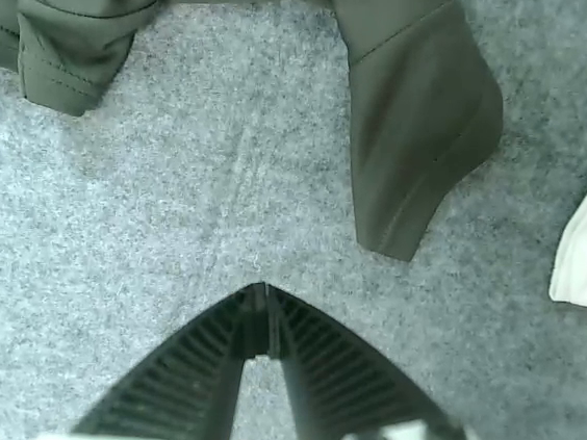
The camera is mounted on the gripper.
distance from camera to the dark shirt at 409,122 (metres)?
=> Approximately 0.201 m.
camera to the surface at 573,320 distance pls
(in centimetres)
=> Approximately 24.1 cm.
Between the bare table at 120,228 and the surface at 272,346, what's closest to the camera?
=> The surface at 272,346.
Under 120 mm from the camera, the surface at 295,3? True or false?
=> False.
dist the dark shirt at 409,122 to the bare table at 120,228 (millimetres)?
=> Approximately 147 mm.
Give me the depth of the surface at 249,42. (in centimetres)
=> Approximately 21.5 cm.
